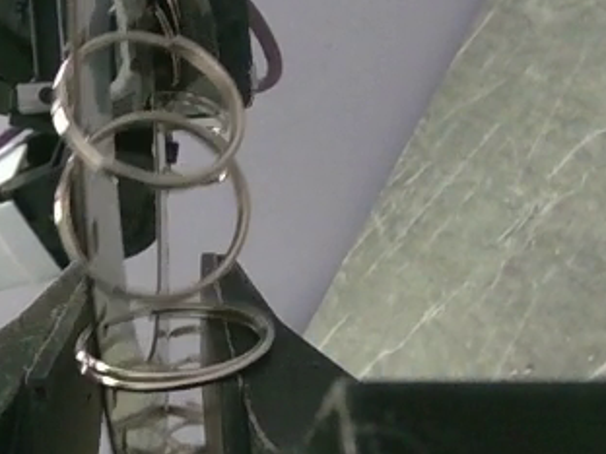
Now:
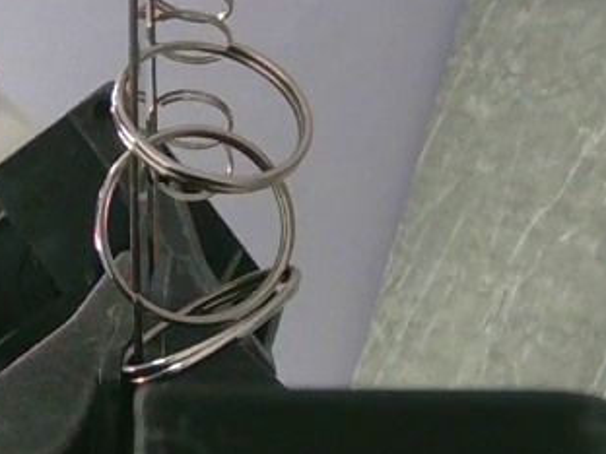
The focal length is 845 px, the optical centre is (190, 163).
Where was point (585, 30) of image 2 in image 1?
out of view
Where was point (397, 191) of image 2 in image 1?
[424, 84]
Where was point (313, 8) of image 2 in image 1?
out of view
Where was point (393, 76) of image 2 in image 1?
out of view
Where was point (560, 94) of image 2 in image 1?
out of view
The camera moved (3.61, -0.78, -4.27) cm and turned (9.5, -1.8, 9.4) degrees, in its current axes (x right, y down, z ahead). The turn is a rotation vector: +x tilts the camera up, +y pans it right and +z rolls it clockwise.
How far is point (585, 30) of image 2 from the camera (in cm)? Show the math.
Same point in image 1: out of view, so can't triangulate
Depth by eye ≈ 54.3 cm
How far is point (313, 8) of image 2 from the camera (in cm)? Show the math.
Same point in image 1: out of view, so can't triangulate
Depth by eye ≈ 78.2 cm
